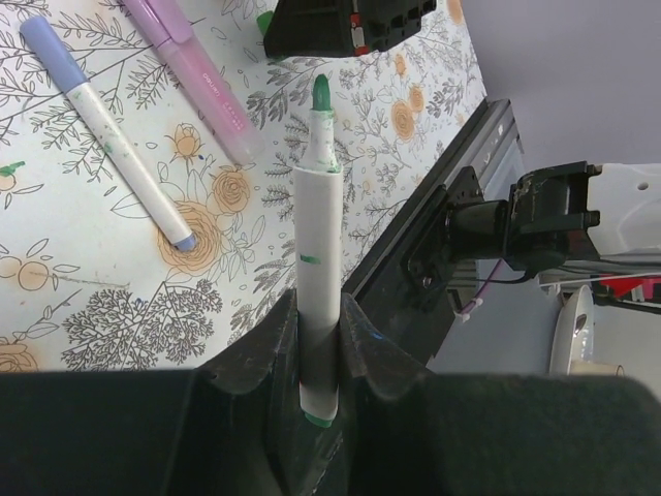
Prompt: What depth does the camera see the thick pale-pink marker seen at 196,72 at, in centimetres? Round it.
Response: 22 centimetres

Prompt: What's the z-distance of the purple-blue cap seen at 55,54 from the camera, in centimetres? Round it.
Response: 18 centimetres

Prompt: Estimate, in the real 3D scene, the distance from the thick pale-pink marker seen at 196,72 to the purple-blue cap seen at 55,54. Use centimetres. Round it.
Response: 7 centimetres

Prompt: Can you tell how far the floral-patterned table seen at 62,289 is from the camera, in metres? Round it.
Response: 0.18 metres

